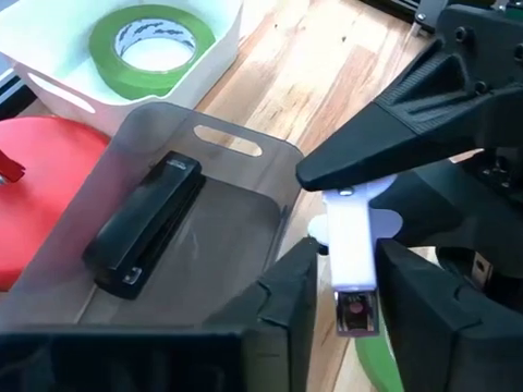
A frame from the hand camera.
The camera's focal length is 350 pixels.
- Estimate the physical length of the black stapler @ (126, 248) from the picture.
A) 120 millimeters
B) 75 millimeters
- A
- What is the distance between the camera and the black stapler @ (126, 248)?
A) 552 millimeters
B) 242 millimeters
C) 833 millimeters
D) 366 millimeters
- B
